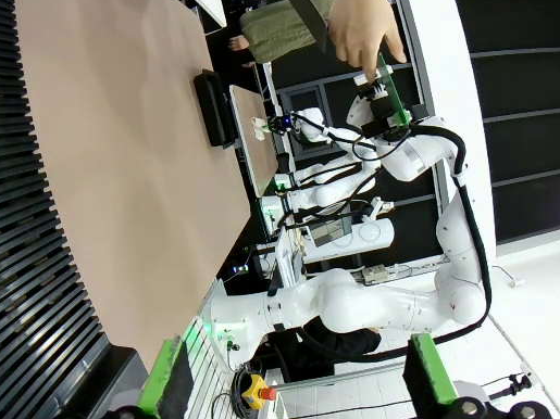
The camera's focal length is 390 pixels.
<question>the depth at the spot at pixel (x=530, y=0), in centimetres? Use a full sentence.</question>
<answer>Seen from the camera, the spot at pixel (x=530, y=0) lies at a depth of 397.5 cm.</answer>
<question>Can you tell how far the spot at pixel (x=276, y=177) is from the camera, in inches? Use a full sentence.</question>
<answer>From the viewpoint of this photo, the spot at pixel (x=276, y=177) is 108.2 in away.</answer>
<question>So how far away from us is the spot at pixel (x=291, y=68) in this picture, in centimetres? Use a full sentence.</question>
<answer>The camera is separated from the spot at pixel (x=291, y=68) by 466.0 cm.</answer>
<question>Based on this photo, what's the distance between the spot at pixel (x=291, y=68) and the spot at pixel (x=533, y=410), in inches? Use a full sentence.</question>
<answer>The real-world distance between the spot at pixel (x=291, y=68) and the spot at pixel (x=533, y=410) is approximately 193.5 in.</answer>
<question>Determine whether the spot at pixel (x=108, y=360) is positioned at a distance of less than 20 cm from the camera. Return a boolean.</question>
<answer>false</answer>
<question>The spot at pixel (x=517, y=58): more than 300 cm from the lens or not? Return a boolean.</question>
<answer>true</answer>
